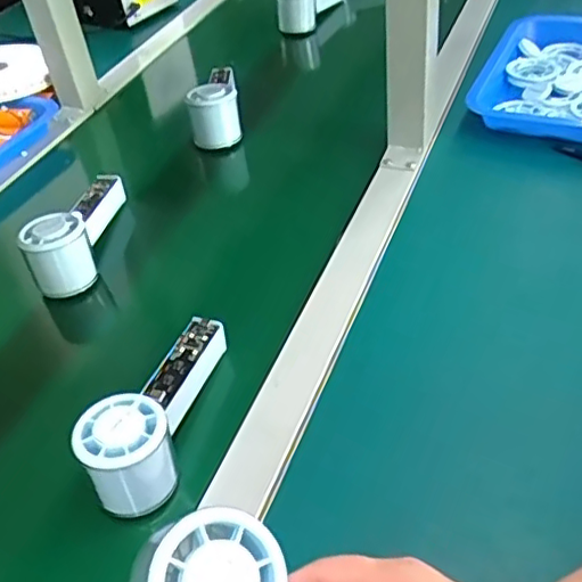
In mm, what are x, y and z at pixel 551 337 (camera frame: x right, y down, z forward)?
(311, 55, 801)

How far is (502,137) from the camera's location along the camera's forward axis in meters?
0.694

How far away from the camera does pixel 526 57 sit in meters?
0.784

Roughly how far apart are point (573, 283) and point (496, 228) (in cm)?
10.7

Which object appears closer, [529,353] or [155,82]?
[529,353]

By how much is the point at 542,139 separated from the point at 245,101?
40.51 inches

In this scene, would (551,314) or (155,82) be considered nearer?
(551,314)

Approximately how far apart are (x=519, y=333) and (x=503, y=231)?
0.154m

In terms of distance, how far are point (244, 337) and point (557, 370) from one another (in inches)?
18.58

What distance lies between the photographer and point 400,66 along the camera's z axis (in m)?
0.641

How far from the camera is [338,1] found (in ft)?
3.333

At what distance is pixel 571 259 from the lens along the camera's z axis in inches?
27.92

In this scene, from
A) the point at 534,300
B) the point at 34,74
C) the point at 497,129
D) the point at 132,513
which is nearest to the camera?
the point at 132,513

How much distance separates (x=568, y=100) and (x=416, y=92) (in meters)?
0.198

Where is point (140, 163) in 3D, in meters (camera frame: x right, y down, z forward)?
(-0.257, -0.218, 1.120)

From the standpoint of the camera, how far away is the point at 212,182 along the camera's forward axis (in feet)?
2.690

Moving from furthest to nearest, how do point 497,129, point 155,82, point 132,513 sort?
point 155,82, point 497,129, point 132,513

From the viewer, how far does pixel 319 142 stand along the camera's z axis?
75.9cm

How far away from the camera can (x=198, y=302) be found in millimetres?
1071

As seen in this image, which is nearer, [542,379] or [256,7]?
[542,379]

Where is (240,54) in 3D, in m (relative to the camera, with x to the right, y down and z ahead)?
(-0.113, -0.533, 1.474)

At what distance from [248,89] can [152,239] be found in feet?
2.101

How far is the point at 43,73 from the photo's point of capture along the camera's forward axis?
2.793ft
